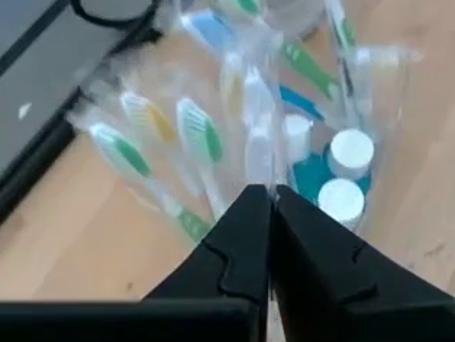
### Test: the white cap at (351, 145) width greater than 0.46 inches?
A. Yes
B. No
A.

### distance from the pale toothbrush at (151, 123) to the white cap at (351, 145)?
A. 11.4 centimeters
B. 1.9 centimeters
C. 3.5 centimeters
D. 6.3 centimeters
A.

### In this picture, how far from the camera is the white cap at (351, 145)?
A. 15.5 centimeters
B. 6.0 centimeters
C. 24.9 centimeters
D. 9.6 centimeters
C.

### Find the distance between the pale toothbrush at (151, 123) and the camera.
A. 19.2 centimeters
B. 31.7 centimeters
A.

